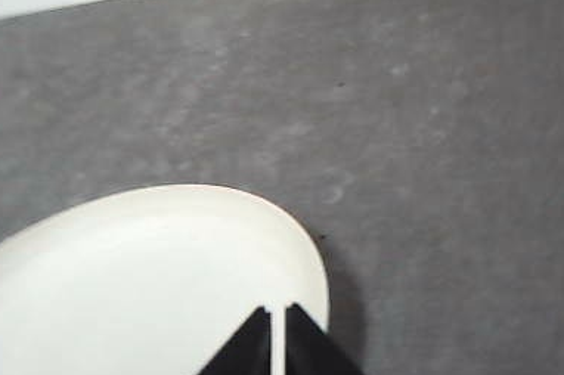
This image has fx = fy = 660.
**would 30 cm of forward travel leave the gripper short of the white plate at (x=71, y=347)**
Nope

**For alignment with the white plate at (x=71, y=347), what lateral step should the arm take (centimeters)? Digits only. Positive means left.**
+9.4

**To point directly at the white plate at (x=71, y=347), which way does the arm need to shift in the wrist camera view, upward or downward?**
down

